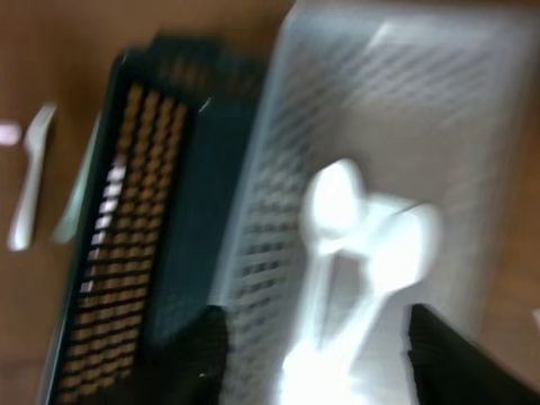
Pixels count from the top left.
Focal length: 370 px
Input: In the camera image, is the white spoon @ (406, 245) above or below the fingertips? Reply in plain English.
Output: In the camera image, the white spoon @ (406, 245) is above the fingertips.
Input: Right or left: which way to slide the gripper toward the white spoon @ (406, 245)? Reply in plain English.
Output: Relative to the gripper, the white spoon @ (406, 245) is on the right.
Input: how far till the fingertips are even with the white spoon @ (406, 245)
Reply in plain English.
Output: Moving straight along its axis, the tool tip reaches the level of the white spoon @ (406, 245) after 14.8 cm.
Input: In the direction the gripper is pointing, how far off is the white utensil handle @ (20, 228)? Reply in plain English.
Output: The gripper's remaining advance to be level with the white utensil handle @ (20, 228) is 26.9 cm.
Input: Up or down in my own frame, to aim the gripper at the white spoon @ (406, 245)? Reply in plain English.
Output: In gripper coordinates, the vertical direction toward the white spoon @ (406, 245) is down.
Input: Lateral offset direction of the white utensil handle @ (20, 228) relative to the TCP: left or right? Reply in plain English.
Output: The white utensil handle @ (20, 228) is positioned to the gripper's left.
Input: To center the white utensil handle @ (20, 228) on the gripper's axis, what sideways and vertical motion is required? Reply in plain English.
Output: In the gripper's frame, pointing the fingers straight at the white utensil handle @ (20, 228) calls for a shift of 31.7 cm to the left and 11.9 cm down.
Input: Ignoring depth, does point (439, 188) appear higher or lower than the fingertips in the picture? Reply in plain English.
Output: In the picture, point (439, 188) appears higher than the fingertips.
